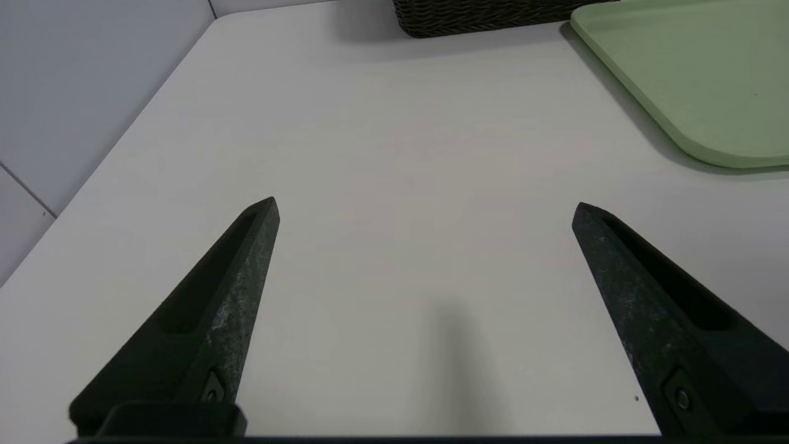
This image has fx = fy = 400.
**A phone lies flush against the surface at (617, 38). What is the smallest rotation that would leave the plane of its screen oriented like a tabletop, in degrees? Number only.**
0

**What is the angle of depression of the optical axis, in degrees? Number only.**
47

